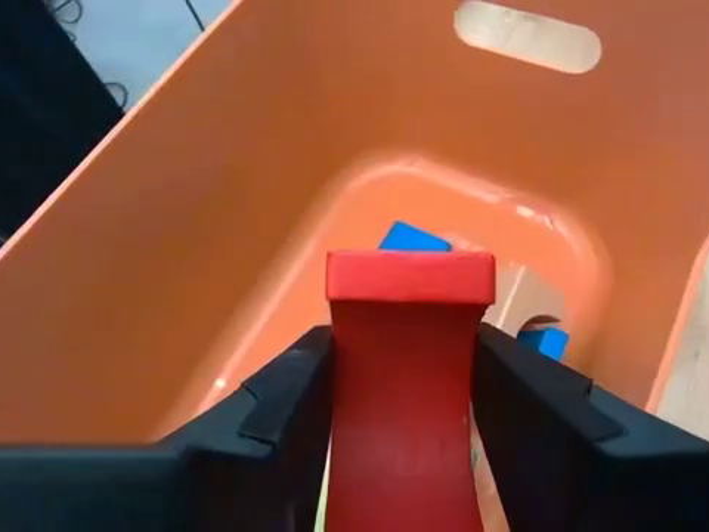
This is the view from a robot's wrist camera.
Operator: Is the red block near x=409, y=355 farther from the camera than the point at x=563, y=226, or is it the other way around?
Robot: The point at x=563, y=226.
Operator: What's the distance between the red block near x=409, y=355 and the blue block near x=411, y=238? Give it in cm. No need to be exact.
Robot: 14 centimeters.
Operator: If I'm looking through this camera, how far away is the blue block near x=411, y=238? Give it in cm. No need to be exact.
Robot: 23 centimeters.
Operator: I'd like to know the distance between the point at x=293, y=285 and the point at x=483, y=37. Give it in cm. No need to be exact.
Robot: 22 centimeters.
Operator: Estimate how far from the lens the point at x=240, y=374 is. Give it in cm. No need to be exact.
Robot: 24 centimeters.
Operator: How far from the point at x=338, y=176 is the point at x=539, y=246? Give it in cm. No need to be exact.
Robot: 12 centimeters.
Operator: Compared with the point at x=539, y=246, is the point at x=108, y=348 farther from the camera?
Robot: No.
